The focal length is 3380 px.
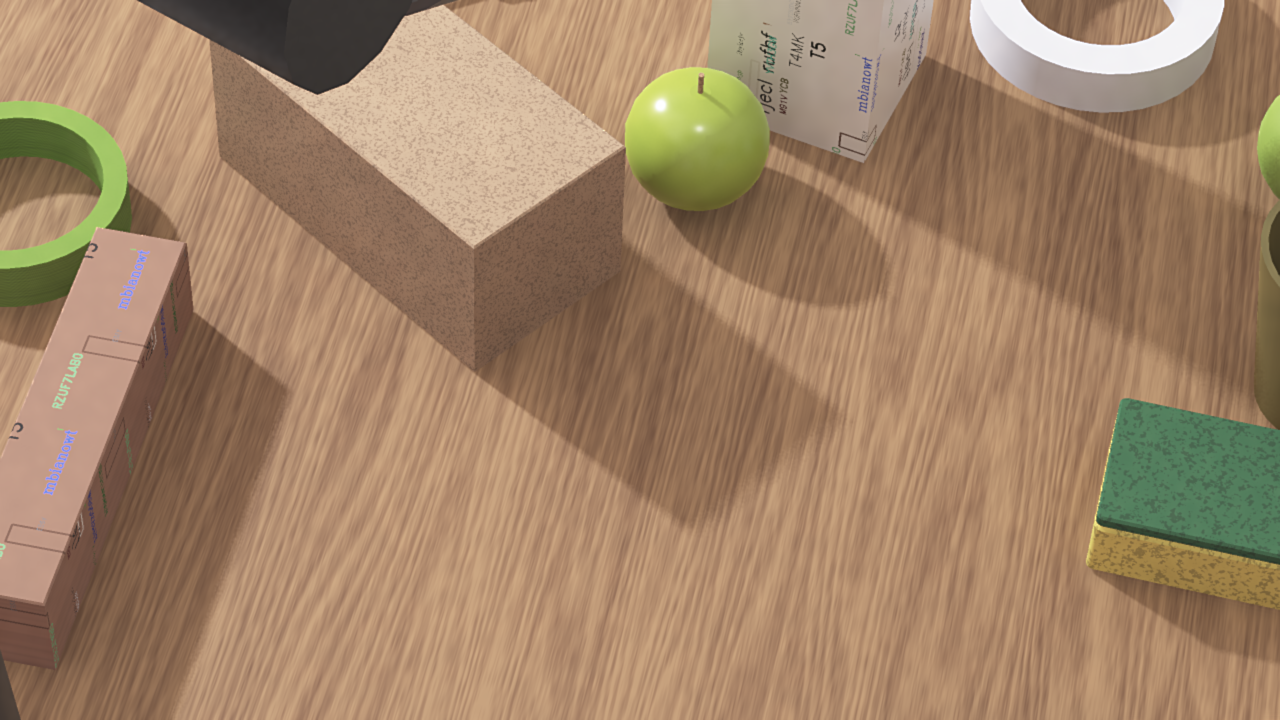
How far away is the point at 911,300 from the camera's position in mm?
1416

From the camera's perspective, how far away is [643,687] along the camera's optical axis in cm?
128.5

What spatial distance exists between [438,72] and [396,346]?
0.114m

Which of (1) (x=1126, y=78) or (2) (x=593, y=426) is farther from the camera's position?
(1) (x=1126, y=78)

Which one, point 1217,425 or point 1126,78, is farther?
point 1126,78

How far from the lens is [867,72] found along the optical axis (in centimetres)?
142.5

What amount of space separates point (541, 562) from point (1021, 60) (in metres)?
0.338

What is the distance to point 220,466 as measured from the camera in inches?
53.02

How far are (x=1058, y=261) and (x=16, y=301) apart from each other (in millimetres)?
437

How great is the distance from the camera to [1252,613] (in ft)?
4.322

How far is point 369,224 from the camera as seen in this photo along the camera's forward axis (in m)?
1.381

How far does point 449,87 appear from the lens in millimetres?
1380

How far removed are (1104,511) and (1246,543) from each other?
2.18 inches

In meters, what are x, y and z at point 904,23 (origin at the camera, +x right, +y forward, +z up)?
(0.113, 1.444, 0.144)

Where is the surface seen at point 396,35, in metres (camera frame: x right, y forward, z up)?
(-0.101, 1.398, 0.134)

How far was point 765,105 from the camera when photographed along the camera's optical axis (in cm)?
146.6

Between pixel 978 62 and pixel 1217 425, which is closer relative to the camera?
pixel 1217 425
